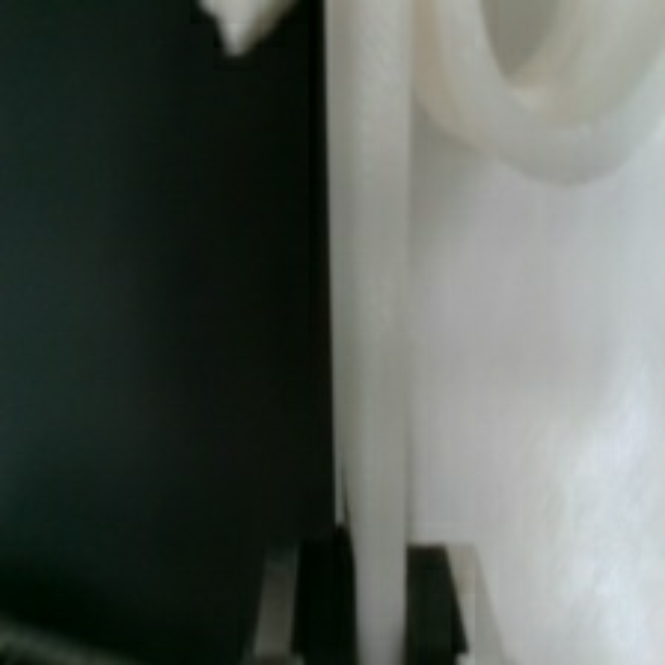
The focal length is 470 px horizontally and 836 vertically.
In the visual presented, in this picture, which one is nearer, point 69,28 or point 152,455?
point 69,28

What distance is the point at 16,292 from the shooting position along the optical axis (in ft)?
0.447

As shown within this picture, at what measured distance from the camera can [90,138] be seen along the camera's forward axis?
0.131 m

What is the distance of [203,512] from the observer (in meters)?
0.153

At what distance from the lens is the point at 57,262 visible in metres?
0.136

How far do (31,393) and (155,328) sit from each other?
0.125 feet

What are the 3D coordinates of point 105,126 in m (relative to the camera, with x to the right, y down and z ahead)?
(-0.064, -0.031, 0.131)

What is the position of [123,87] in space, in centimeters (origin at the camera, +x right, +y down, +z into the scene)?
(-5.9, -3.7, 13.0)

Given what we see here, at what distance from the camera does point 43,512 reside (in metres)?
0.148

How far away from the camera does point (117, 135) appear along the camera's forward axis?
0.432 feet

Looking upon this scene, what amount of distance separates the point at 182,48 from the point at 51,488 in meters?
0.087

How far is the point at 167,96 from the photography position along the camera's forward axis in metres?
0.131

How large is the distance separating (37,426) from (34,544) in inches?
0.96

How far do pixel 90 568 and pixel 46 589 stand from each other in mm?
15

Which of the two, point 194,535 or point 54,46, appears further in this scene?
point 194,535

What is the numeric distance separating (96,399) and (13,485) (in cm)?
3.1

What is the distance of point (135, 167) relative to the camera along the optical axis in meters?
0.133

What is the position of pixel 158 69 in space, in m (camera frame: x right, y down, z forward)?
(-0.049, -0.040, 0.130)

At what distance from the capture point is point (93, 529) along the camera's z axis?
0.151 metres
